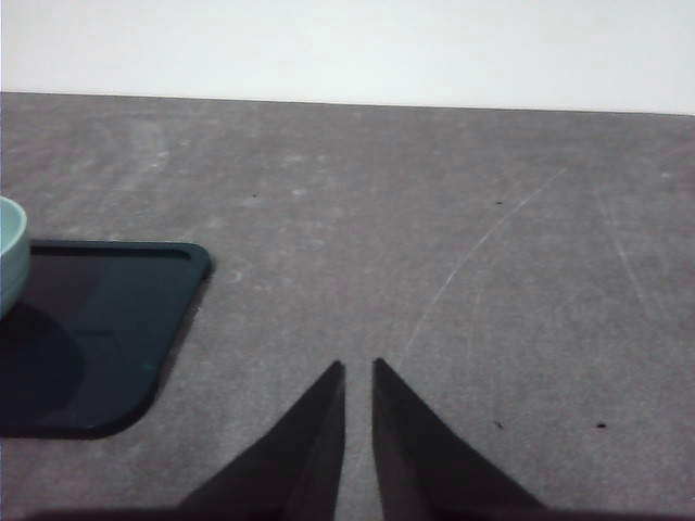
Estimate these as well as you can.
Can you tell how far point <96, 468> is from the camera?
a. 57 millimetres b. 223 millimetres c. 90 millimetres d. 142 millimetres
b. 223 millimetres
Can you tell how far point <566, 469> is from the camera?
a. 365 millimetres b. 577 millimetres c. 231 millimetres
c. 231 millimetres
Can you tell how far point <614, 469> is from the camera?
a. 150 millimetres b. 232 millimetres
b. 232 millimetres
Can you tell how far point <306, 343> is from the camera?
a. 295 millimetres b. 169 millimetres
a. 295 millimetres
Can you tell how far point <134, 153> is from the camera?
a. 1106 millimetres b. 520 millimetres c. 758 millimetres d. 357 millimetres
b. 520 millimetres
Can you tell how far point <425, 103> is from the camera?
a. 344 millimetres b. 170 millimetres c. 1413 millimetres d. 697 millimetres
d. 697 millimetres
